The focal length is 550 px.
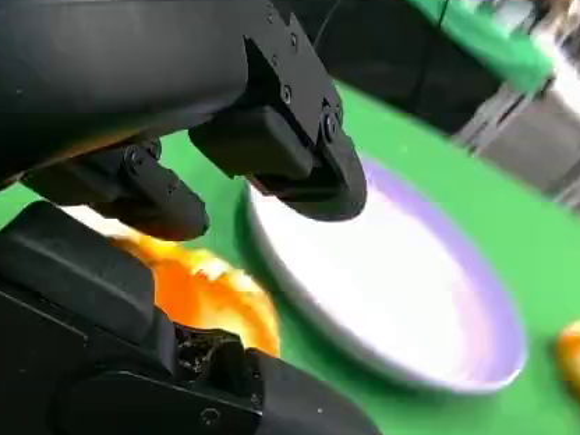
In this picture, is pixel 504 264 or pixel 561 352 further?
pixel 504 264

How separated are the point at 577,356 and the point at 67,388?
0.38 metres

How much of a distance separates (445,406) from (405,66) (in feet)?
2.80

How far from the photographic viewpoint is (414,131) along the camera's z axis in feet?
2.00

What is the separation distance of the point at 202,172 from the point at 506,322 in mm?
210

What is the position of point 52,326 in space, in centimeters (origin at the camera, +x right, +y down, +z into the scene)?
(-3.6, 1.7, 8.1)

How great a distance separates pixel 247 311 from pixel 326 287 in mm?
117

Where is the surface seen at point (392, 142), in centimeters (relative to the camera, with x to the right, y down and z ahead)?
(9.8, -7.2, 54.0)

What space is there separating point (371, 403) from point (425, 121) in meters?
0.94

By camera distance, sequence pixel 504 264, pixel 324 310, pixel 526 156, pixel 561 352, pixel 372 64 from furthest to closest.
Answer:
pixel 526 156 → pixel 372 64 → pixel 504 264 → pixel 561 352 → pixel 324 310

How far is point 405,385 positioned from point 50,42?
0.26 meters

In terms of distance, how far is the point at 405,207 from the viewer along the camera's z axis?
0.41 m

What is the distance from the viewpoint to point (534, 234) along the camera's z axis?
0.58 meters

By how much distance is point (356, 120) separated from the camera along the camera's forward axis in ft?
1.74

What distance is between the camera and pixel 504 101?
1108 mm

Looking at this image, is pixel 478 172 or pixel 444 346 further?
pixel 478 172

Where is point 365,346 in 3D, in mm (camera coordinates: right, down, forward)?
(34, 58, 244)

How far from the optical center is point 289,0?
0.94 meters

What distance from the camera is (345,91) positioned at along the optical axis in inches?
22.73

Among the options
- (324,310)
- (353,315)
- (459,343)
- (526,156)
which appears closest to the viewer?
(324,310)

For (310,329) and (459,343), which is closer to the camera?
(310,329)

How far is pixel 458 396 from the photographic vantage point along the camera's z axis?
11.72 inches

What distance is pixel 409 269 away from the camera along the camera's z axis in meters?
0.37
